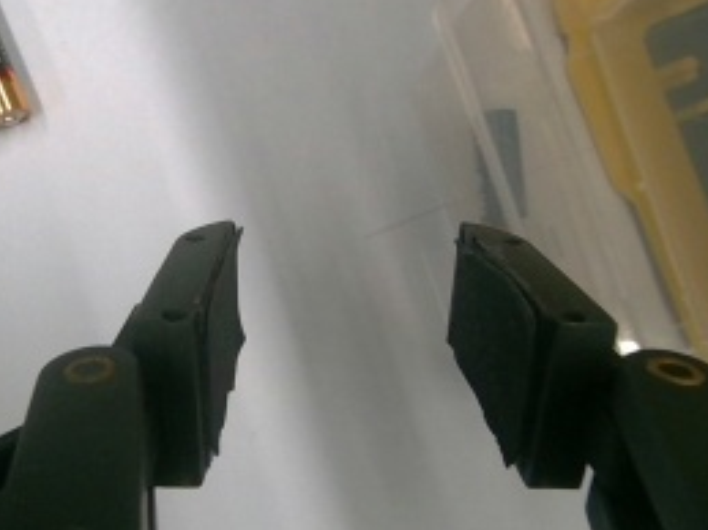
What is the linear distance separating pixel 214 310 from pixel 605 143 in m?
0.185

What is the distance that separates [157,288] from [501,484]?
176mm

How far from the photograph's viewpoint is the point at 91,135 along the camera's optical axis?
19.6 cm

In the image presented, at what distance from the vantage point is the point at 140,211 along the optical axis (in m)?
0.198

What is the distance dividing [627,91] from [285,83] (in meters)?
0.116

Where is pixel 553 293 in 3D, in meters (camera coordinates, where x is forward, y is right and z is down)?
(0.084, 0.027, 0.004)

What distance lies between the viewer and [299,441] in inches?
8.11

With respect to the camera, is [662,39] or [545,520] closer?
[662,39]

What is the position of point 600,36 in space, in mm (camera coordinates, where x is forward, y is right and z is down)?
(208, 83, -78)

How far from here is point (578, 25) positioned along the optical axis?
0.214 m

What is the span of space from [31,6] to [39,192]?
0.212ft

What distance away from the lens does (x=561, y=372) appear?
0.255 feet

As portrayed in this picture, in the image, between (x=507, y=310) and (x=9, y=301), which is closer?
(x=507, y=310)

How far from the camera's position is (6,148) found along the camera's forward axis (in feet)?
0.623

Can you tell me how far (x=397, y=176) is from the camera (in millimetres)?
216

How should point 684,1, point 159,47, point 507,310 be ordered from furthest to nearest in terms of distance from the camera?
1. point 159,47
2. point 684,1
3. point 507,310

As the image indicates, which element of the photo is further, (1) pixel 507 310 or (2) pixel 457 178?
(2) pixel 457 178

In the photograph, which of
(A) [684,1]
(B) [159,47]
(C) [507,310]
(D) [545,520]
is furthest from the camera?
(D) [545,520]

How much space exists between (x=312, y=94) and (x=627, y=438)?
6.70 inches

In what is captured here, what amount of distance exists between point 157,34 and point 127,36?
0.010m

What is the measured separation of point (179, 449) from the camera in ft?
0.250

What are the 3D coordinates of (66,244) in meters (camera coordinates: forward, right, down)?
(0.193, -0.097, -0.007)

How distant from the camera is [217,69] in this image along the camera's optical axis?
0.672 ft
